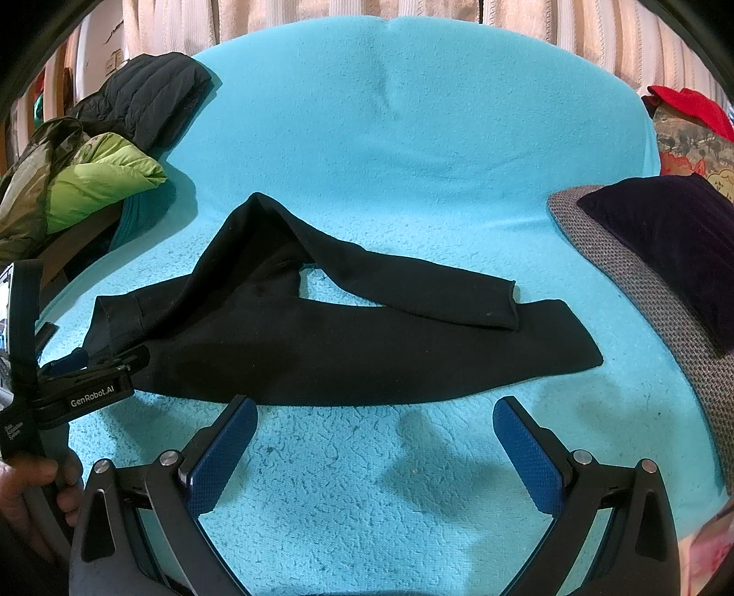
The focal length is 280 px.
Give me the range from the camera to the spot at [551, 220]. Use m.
0.519 metres
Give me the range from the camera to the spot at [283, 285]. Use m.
0.323 metres
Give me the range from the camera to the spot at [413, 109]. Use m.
0.431 metres
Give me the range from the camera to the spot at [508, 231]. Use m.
0.478 metres
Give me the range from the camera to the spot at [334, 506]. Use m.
0.157 metres
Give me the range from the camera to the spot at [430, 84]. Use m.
0.397 metres
